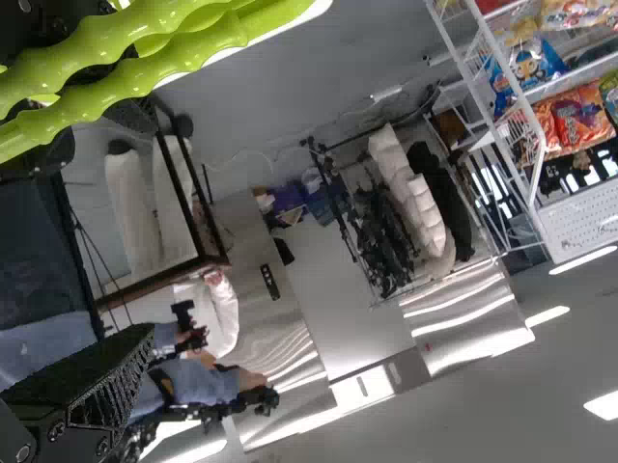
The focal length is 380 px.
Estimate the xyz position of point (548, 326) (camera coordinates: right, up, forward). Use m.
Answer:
(2.806, -1.153, 4.382)

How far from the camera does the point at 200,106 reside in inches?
89.10

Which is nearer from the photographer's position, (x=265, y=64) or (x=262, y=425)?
(x=265, y=64)

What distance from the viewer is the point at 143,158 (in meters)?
2.46

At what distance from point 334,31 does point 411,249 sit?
1988mm

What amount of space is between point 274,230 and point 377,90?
2.58 metres

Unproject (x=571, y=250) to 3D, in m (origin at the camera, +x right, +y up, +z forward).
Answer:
(0.903, -0.077, 1.291)

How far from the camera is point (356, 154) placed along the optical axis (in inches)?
145.33

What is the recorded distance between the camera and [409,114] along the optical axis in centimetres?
361.2

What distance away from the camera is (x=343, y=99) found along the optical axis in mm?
2861

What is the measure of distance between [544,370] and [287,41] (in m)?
3.47

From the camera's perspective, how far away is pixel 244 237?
12.675 feet

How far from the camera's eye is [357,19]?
205.3cm

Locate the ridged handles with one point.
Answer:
(126, 71)

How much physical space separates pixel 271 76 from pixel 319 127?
0.96 m

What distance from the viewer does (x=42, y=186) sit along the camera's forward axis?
3.490 feet

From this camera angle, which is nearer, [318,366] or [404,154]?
[404,154]
